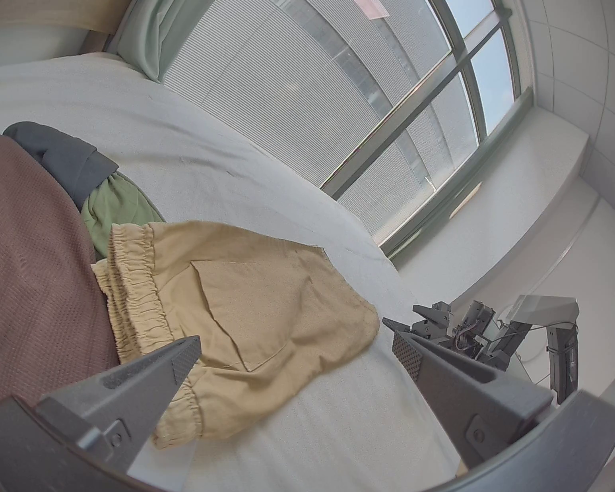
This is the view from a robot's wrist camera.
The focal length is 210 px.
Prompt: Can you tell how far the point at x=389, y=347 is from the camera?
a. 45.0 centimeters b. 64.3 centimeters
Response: a

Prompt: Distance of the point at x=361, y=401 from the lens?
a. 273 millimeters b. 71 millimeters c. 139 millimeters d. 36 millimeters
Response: a

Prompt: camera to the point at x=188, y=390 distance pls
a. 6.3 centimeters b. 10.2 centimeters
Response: b

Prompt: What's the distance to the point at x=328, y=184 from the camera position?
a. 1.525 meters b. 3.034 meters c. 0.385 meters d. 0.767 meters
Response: a

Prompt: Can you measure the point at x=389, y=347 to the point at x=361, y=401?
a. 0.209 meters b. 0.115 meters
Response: a

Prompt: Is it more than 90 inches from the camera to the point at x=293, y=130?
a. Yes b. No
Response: b

